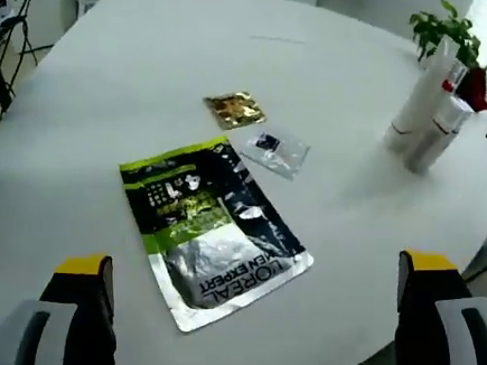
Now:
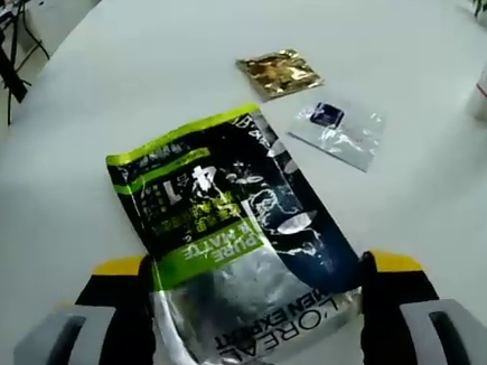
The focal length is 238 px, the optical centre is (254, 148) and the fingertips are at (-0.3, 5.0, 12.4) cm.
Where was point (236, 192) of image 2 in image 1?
[213, 191]
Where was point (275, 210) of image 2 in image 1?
[238, 204]
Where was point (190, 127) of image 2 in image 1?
[182, 150]
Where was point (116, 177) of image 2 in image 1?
[127, 178]
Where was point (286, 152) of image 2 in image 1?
[246, 169]
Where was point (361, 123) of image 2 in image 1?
[291, 149]
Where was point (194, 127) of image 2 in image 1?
[184, 150]
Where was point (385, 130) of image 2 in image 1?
[308, 154]
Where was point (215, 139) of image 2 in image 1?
[199, 159]
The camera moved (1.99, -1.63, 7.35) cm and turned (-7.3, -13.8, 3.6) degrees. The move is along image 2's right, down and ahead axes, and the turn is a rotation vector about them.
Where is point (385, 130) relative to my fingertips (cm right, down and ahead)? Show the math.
Same point in image 1: (308, 154)
Lens distortion: too large to triangulate
Depth ≈ 17.1 cm
Right of the camera ≈ 10.6 cm
Down from the camera ≈ -1.4 cm
From the fingertips = (right, down, depth) - fingertips = (10.6, -1.4, 17.1) - (-0.3, 5.0, 12.4) = (10.9, -6.4, 4.7) cm
Between the fingers? no
